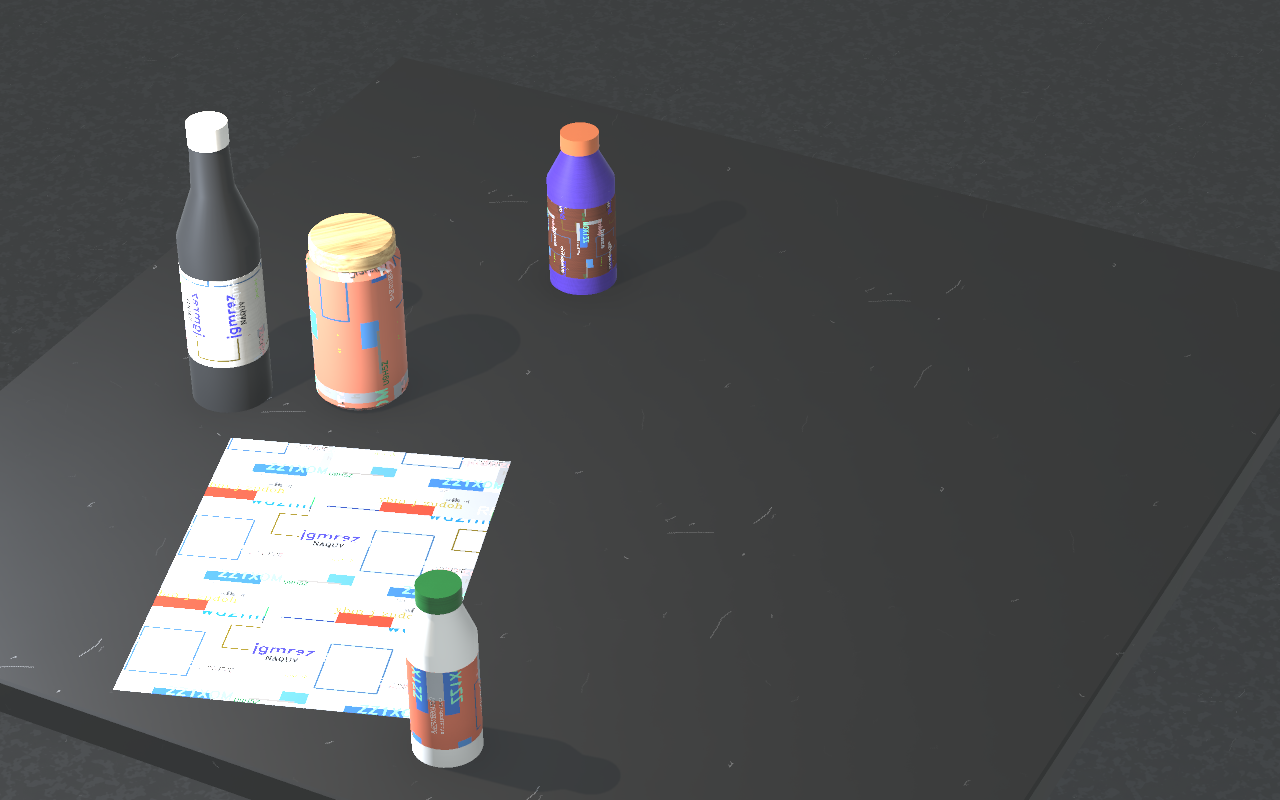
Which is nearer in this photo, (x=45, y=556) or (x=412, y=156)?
(x=45, y=556)

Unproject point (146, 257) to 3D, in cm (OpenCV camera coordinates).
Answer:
(-60.4, -17.4, 417.6)

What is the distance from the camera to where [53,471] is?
248.0 centimetres

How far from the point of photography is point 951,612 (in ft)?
7.631

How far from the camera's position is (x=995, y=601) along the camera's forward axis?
2.335 meters

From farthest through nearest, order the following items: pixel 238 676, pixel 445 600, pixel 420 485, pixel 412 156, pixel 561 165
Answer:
pixel 412 156
pixel 561 165
pixel 420 485
pixel 238 676
pixel 445 600

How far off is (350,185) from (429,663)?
2.470 ft

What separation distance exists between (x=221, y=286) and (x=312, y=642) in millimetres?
310

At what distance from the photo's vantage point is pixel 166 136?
4.423 m

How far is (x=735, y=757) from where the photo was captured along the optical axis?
2203 millimetres

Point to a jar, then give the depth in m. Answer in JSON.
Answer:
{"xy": [357, 311], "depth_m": 2.484}

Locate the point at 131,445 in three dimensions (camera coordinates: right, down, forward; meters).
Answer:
(-0.373, 0.033, 2.506)

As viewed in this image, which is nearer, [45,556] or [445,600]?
[445,600]

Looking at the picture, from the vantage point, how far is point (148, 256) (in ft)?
13.706

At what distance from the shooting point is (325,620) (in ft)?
7.639

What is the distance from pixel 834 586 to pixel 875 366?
27.7 cm

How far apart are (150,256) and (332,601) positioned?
1.898 metres

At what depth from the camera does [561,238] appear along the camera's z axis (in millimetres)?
2645
